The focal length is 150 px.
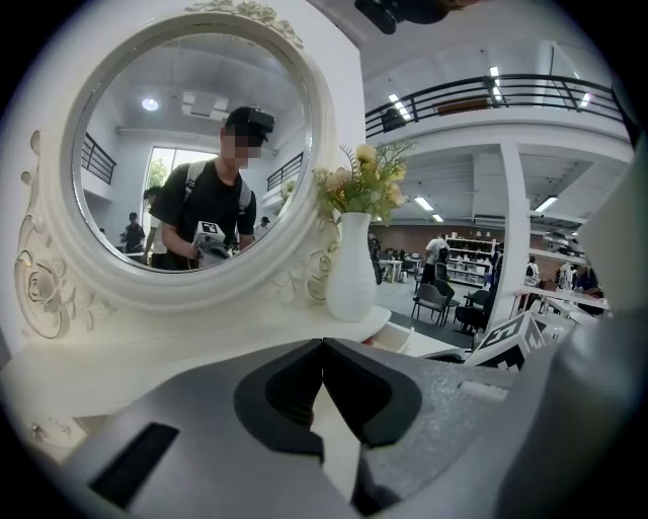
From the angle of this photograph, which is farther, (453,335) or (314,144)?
(453,335)

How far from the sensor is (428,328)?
184.2 cm

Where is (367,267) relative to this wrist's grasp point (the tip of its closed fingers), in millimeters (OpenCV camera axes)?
(69, -41, 162)

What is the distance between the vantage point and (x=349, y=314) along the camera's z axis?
0.268 meters

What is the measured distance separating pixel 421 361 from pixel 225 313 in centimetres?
26.0

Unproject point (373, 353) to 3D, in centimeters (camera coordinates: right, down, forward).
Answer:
(2.8, 5.4, 7.9)

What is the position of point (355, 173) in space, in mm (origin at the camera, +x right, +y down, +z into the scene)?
(53, -147, 238)

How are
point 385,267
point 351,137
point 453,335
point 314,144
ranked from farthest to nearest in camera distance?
point 385,267 → point 453,335 → point 351,137 → point 314,144

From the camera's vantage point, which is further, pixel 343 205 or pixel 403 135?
pixel 403 135

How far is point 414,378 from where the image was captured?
0.164ft

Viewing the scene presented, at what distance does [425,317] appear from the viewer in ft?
8.072

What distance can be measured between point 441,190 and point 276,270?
173.81 inches

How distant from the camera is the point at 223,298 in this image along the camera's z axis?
0.200 m

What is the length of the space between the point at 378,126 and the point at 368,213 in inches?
131.46

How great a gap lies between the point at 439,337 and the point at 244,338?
2.306 meters

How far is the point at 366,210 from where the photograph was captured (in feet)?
0.848

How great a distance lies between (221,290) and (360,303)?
9.02 inches

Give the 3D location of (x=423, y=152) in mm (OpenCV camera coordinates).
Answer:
(1385, -1504, 1659)

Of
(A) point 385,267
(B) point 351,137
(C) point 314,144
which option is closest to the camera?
(C) point 314,144

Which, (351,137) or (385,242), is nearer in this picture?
(351,137)

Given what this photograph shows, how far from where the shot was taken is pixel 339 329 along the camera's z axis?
0.252m

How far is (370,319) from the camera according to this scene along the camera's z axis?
28.7cm

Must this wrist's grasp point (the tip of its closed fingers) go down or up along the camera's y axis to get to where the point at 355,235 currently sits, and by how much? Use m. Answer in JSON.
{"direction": "up", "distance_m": 0.098}

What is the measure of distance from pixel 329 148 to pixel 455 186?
4.051 meters

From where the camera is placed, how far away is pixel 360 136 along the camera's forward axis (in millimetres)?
423

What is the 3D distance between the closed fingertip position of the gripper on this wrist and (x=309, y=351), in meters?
0.030

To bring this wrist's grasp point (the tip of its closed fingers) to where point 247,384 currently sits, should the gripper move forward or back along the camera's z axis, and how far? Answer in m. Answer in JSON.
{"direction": "back", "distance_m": 0.061}
